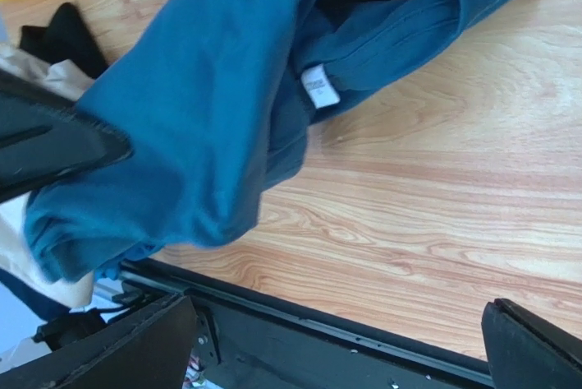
how far ahead along the gripper direction is the dark blue cover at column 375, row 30
Tell me briefly.
Answer: Something like 0.132 m.
What's the horizontal offset of the dark blue cover from the tool tip in this view? Tell me briefly.
Answer: Should be 0.016 m right.
